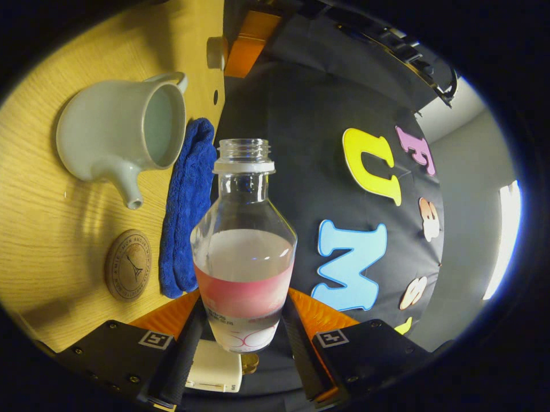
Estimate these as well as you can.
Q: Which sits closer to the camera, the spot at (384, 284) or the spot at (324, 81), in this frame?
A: Between the spot at (384, 284) and the spot at (324, 81), the one more in the foreground is the spot at (384, 284).
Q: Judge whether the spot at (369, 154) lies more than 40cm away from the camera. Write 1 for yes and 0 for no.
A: 1
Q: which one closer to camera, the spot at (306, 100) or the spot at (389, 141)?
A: Of the spot at (306, 100) and the spot at (389, 141), nearest the camera position is the spot at (306, 100).
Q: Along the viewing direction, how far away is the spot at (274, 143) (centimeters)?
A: The distance between the lens and the spot at (274, 143) is 58.6cm.
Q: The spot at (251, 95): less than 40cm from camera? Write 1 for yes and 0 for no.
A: 0
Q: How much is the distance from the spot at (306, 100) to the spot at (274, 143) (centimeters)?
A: Going straight from the spot at (306, 100) to the spot at (274, 143) covers 29.3cm.
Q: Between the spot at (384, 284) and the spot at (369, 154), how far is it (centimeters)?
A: The estimated distance from the spot at (384, 284) to the spot at (369, 154) is 58.5cm.
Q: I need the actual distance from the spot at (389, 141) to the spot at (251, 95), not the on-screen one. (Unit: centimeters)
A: The segment joining the spot at (389, 141) and the spot at (251, 95) has a length of 68.3cm.
